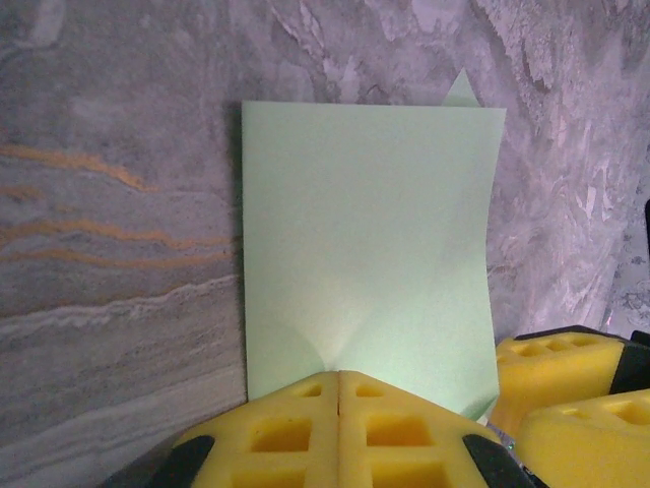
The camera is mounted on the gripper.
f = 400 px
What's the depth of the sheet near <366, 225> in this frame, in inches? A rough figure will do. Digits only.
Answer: 4
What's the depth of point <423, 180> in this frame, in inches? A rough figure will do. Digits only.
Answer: 4
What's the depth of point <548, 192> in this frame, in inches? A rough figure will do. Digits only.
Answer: 8
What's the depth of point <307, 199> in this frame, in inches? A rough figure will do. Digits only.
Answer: 3
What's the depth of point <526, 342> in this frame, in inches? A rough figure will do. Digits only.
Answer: 6
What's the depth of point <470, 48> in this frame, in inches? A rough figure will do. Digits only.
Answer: 4
